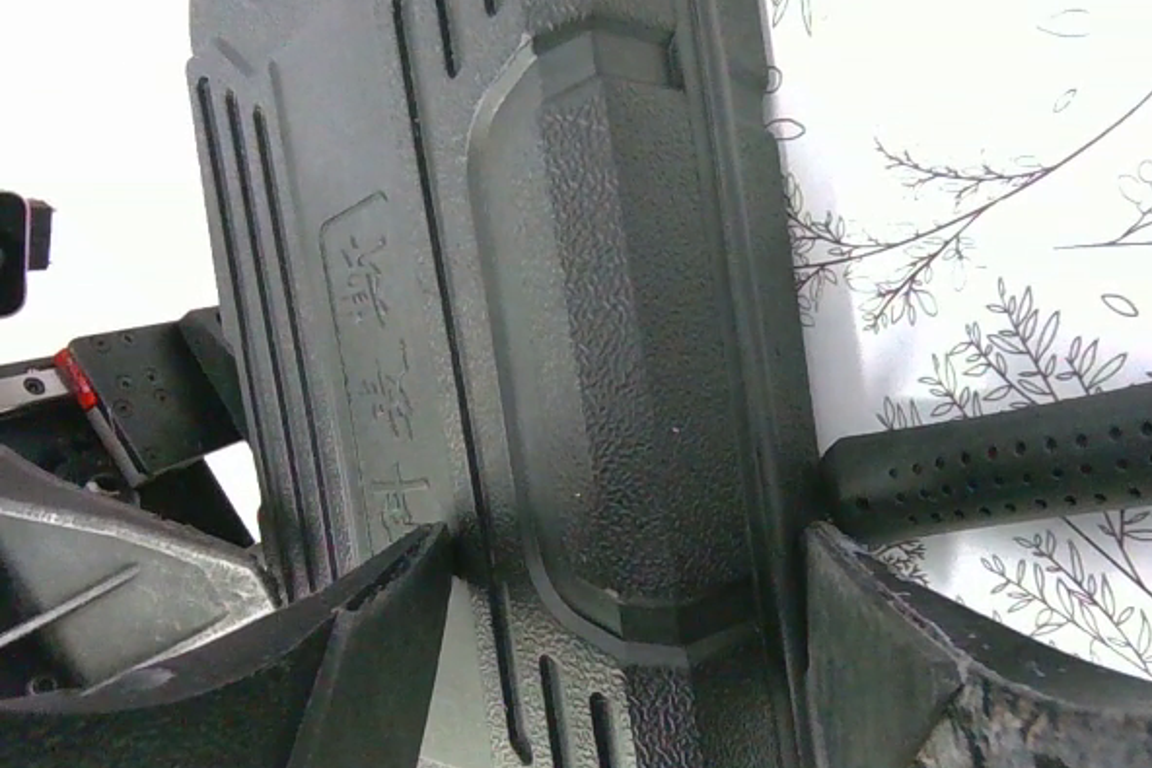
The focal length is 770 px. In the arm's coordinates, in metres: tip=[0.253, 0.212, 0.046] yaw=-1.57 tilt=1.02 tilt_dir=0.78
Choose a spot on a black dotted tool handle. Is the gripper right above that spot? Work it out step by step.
Black dotted tool handle: pixel (1149, 444)
Going straight down, the gripper lands at: (626, 539)
Offset right in the picture: about 0.076 m
Offset up in the picture: about 0.026 m
Picture right, in the arm's axes = (cos(yaw), sin(yaw)) = (cos(-1.57), sin(-1.57)) = (0.001, -1.000)
Picture up, in the arm's axes = (-sin(yaw), cos(yaw)) = (1.000, 0.001)
Move = offset right * picture right + offset up * picture up = 0.076 * (0.001, -1.000) + 0.026 * (1.000, 0.001) = (0.026, -0.076) m
New position = tip + move = (0.253, 0.212) + (0.026, -0.076) = (0.279, 0.136) m
Length of the move = sqrt(0.026^2 + (-0.076)^2) = 0.080 m
Lined up (within 0.02 m)? 0.080 >= 0.02, so no
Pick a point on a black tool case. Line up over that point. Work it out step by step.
Black tool case: pixel (495, 183)
Going straight down, the gripper lands at: (626, 539)
Offset right in the picture: about -0.008 m
Offset up in the picture: about 0.065 m
Picture right, in the arm's axes = (cos(yaw), sin(yaw)) = (cos(-1.57), sin(-1.57)) = (0.001, -1.000)
Picture up, in the arm's axes = (-sin(yaw), cos(yaw)) = (1.000, 0.001)
Move = offset right * picture right + offset up * picture up = -0.008 * (0.001, -1.000) + 0.065 * (1.000, 0.001) = (0.065, 0.008) m
New position = tip + move = (0.253, 0.212) + (0.065, 0.008) = (0.318, 0.220) m
Length of the move = sqrt(0.065^2 + 0.008^2) = 0.065 m
Lined up before moving (within 0.02 m)? 0.065 >= 0.02, so no
